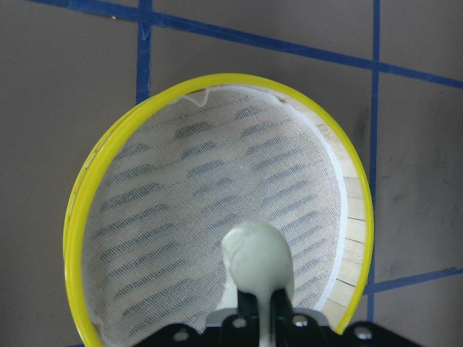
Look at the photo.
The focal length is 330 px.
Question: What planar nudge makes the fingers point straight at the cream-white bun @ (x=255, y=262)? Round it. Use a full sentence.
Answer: Pointing the fingers straight at the cream-white bun @ (x=255, y=262) calls for a shift of 0 cm to the left and 2 cm up.

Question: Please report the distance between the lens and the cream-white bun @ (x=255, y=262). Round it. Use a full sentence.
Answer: The camera is separated from the cream-white bun @ (x=255, y=262) by 15 cm.

